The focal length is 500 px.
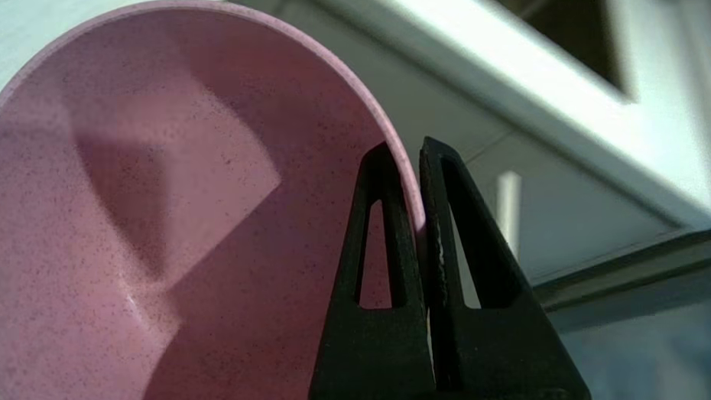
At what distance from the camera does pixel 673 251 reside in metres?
0.765

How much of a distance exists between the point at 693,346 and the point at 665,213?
29.2 cm

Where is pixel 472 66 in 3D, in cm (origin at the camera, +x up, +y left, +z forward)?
(14.7, -12.8, 54.3)

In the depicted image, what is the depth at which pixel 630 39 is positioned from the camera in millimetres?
783

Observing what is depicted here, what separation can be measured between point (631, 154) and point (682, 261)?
244 mm

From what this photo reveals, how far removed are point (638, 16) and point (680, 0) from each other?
4.58 inches

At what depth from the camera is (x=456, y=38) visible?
0.533m

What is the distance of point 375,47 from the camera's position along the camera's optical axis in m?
0.562

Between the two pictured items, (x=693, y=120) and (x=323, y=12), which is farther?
(x=693, y=120)

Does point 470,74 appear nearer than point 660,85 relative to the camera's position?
Yes

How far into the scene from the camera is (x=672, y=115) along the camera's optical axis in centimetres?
73.1

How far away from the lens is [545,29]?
935 mm

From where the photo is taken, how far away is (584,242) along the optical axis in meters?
0.811

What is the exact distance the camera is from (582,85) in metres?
0.624

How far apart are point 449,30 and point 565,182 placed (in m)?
0.300

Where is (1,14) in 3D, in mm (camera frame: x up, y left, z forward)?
(110, 210, 290)

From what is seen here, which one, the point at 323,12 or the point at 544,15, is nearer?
the point at 323,12

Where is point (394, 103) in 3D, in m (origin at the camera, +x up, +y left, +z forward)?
(0.124, -0.050, 0.637)

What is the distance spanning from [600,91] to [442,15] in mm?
258

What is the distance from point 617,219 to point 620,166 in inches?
5.73

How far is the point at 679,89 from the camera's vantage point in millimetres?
779
